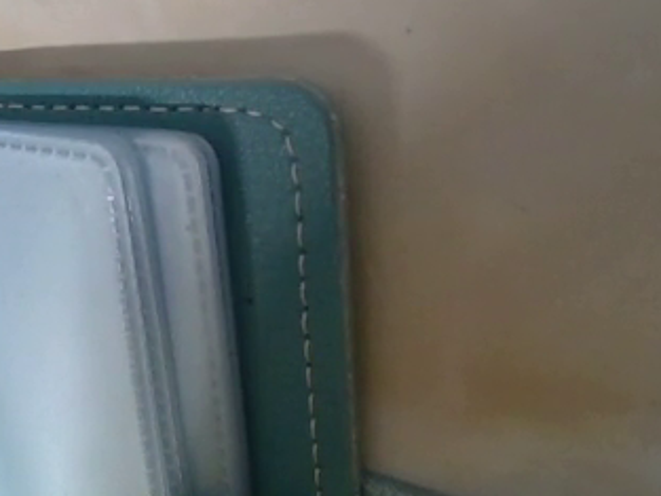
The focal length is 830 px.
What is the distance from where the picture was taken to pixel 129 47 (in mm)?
84

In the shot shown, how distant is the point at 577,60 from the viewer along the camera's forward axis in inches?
2.69

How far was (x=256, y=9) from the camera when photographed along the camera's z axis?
77mm

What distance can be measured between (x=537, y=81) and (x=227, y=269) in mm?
33

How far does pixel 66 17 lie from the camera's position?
0.085 meters

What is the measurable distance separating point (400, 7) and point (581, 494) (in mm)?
48

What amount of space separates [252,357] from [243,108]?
0.081ft

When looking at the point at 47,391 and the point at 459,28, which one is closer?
the point at 459,28

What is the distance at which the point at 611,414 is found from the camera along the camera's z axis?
0.077 metres

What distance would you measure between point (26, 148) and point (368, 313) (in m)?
0.038

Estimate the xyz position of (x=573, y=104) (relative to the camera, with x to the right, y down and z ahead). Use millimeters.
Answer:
(19, -12, 70)

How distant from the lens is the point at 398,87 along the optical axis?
74 millimetres

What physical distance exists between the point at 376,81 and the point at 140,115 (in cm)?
2.4

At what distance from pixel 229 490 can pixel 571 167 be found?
47 millimetres

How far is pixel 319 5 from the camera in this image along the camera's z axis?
0.245 feet

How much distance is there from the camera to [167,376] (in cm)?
8.2

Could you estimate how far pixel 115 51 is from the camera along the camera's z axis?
84 mm

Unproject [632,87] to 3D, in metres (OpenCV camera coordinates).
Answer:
(0.023, -0.013, 0.067)

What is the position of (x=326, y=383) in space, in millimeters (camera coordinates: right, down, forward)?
(-1, 13, 83)
